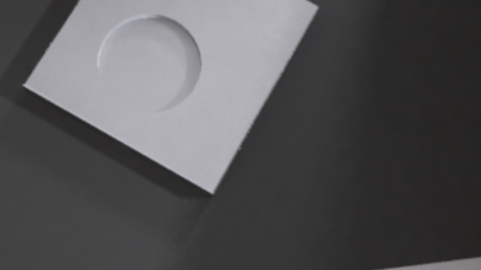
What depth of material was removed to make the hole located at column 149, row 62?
0.004 m
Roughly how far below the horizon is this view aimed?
76°
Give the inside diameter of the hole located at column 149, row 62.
0.031 m
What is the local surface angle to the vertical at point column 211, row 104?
90°
